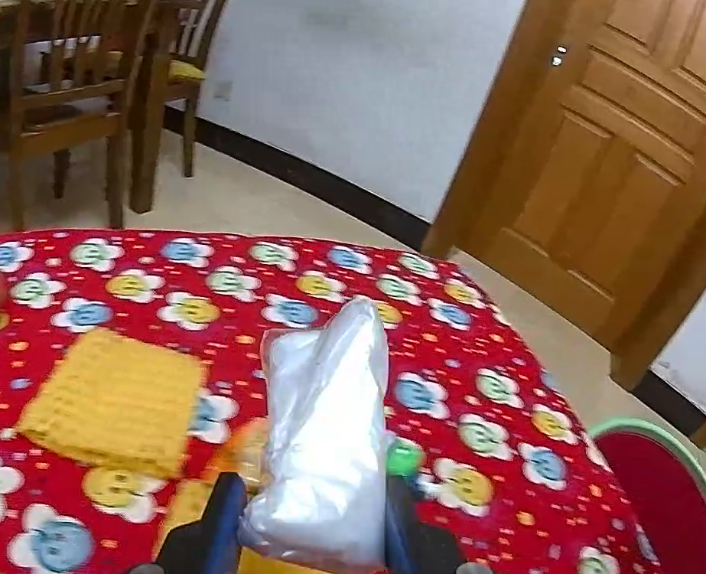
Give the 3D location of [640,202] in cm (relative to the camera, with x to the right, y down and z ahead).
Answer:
(107.2, -35.7, 151.3)

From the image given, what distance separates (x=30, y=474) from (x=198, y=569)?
0.162 m

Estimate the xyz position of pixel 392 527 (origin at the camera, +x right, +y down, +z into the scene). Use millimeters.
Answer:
(9, 51, 92)

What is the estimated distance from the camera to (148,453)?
0.189m

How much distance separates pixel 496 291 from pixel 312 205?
79.5 cm

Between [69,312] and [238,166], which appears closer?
[69,312]

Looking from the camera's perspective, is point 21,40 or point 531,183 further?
point 531,183

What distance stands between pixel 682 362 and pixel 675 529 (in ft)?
4.311

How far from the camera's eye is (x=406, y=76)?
5.244 ft

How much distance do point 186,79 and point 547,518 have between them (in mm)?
1617

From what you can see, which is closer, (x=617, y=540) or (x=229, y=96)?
(x=617, y=540)

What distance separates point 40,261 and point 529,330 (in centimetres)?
158.6

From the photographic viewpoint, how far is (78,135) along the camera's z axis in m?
0.994

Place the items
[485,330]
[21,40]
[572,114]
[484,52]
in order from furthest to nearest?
[572,114]
[484,52]
[21,40]
[485,330]

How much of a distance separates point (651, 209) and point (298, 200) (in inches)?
54.41

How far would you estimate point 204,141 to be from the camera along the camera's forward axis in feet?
6.930

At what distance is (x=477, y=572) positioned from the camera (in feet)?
0.230

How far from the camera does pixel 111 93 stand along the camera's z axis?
1.082 m

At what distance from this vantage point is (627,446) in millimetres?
408

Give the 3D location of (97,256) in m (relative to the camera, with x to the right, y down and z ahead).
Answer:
(-0.192, -0.030, 0.322)

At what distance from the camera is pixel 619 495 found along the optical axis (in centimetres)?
27.7

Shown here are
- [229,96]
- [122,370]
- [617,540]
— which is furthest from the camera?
[229,96]

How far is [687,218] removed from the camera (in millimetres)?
1425
